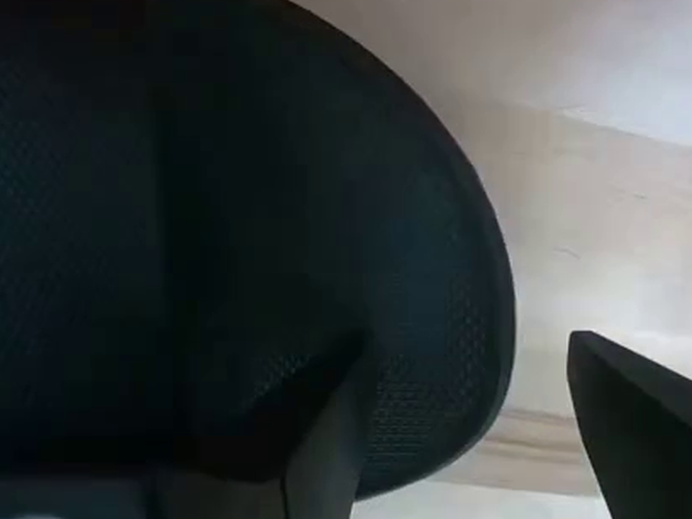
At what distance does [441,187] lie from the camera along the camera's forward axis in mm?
101

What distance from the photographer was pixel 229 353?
10.1 cm

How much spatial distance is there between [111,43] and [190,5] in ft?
0.05

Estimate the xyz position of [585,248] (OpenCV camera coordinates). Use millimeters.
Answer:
(52, -2, 114)

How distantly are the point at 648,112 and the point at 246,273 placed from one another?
0.09 m

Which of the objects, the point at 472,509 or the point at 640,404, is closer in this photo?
the point at 640,404

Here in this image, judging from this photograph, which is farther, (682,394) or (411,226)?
(411,226)

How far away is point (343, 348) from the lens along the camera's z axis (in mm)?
96

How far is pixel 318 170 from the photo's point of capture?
0.325 feet

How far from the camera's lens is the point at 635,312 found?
0.12 meters

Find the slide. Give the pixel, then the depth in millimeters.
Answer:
(129, 202), 91 millimeters

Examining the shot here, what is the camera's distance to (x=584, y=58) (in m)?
0.11

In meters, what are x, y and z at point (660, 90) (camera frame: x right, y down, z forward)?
(0.068, -0.037, 0.110)

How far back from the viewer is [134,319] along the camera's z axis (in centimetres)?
9.2

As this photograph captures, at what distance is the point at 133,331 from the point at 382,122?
0.179 feet

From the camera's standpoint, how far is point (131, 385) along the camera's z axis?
0.09 m

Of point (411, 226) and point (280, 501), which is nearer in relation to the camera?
point (280, 501)

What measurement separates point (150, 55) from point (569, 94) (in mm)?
80
